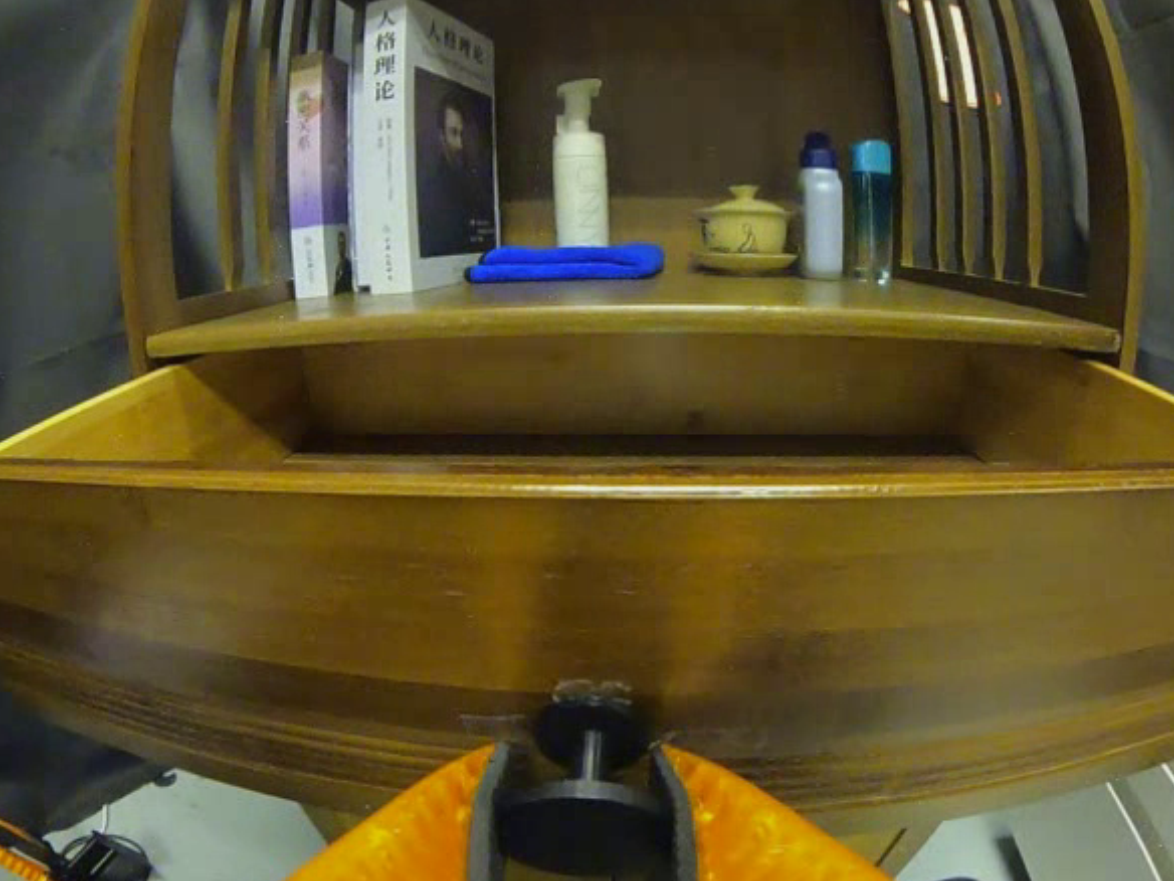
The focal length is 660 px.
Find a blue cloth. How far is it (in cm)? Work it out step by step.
Pixel: (519, 262)
Endpoints: (477, 264), (662, 259)
Size in the image = √((662 - 477)² + (264 - 259)²) = 185 px
Real size ≈ 14.0 cm
Depth = focal length × real size / size in the image = 660 × 14.0 / 185 = 49.9 cm
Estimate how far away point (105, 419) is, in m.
0.246
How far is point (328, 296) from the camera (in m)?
0.465
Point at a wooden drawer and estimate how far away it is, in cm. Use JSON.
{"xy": [937, 574], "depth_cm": 12.7}
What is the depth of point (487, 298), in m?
0.343
